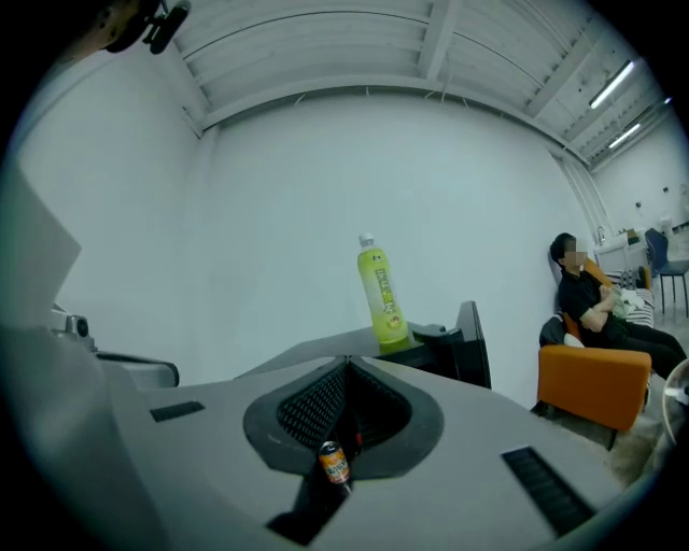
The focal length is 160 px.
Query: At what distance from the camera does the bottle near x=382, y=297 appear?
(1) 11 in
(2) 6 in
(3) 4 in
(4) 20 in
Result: (1) 11 in
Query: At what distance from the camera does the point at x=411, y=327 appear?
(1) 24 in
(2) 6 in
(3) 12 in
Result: (3) 12 in
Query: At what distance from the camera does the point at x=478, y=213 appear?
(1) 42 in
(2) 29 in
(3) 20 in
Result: (2) 29 in
